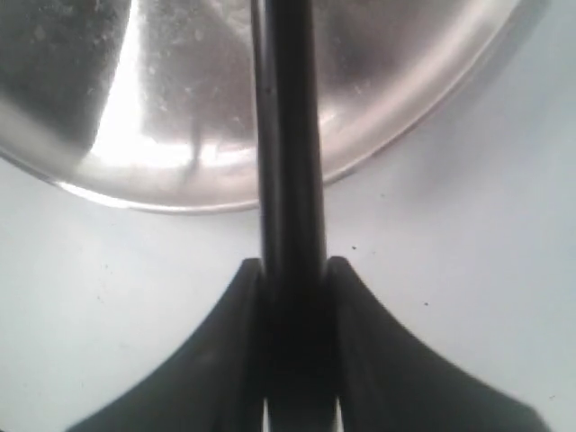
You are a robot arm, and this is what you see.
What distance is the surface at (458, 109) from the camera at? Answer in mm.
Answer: 172 millimetres
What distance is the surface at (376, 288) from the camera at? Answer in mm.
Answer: 190 millimetres
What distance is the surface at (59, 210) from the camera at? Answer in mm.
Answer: 212 millimetres
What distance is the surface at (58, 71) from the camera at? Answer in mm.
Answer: 184 millimetres
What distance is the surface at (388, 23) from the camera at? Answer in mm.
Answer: 164 millimetres
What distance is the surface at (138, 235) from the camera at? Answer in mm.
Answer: 207 millimetres
